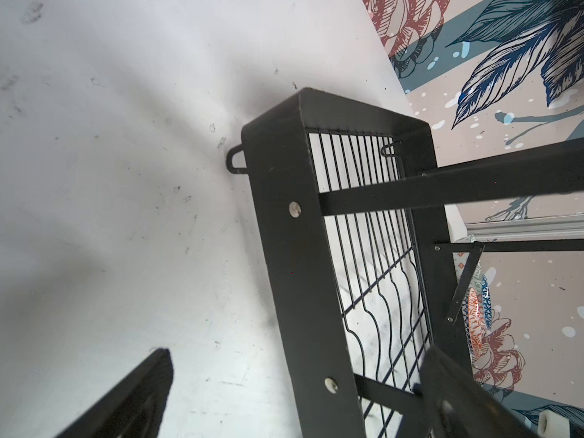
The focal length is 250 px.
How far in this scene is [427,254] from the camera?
368 mm

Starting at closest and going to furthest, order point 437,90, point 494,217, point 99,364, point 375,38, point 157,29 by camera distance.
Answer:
point 99,364, point 157,29, point 375,38, point 437,90, point 494,217

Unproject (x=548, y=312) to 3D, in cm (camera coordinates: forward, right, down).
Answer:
(66.9, 67.4, 23.0)

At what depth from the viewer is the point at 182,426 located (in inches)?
5.54

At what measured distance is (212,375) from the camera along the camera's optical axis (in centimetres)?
15.6

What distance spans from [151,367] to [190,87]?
148 mm

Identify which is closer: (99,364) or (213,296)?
(99,364)

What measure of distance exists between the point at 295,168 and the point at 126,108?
95 mm

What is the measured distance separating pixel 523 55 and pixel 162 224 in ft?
2.05

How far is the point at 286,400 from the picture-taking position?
195 mm

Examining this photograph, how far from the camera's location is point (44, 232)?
0.356ft

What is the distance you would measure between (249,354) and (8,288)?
0.13m

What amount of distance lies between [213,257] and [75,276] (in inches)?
2.64

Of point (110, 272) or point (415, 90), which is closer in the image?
point (110, 272)

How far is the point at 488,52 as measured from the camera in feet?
1.46

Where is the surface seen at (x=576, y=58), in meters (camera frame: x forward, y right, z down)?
(0.423, 0.485, -0.255)

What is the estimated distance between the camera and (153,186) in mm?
141

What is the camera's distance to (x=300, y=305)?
14.4 centimetres

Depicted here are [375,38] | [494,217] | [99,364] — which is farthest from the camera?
[494,217]

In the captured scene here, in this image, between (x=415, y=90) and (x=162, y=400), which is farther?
(x=415, y=90)

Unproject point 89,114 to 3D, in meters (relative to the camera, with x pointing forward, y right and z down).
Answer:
(0.123, -0.097, -0.047)

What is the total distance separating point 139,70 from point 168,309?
124mm

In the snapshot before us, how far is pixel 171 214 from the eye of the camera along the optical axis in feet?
0.48
